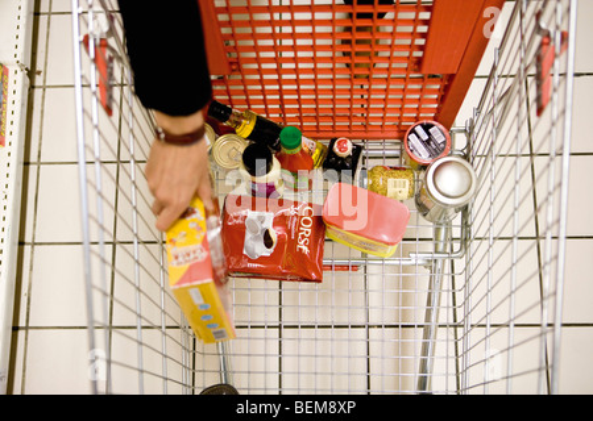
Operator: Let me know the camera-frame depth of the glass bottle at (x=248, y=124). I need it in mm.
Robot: 1175 mm
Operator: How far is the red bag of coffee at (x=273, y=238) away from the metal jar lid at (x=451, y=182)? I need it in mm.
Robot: 270 mm
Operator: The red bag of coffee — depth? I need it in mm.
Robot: 1153 mm
